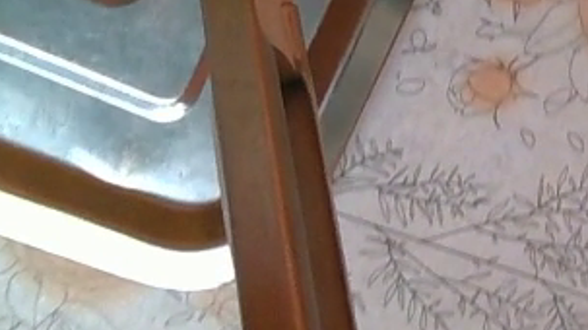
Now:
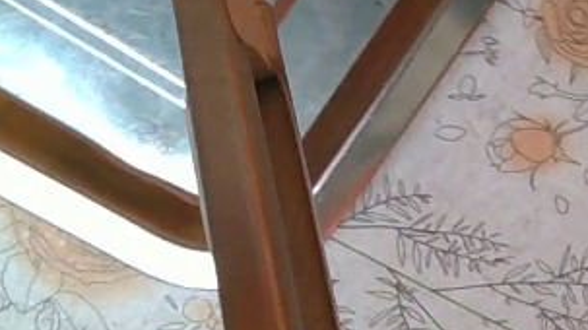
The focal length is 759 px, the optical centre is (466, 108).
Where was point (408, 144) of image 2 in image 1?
[372, 104]
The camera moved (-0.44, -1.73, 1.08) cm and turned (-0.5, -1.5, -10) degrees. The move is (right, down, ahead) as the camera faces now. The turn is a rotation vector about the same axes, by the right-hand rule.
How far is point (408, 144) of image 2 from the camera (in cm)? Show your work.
Same point in image 1: (372, 104)
Lens distortion: small
With the camera's turn undone = (372, 104) rotated by (0.5, 1.5, 10) degrees = (395, 83)
Shift in y = 83 - 144 = -61 px
Pixels from centre = 83 - 108 = -25 px
Depth = (focal length * move down - pixels from centre * move ahead) / shift = (759 * (-1.73) - (-25) * 1.08) / (-61) = (-1313.07 - (-27)) / (-61) = -1286.07 / (-61) = 21.1 cm
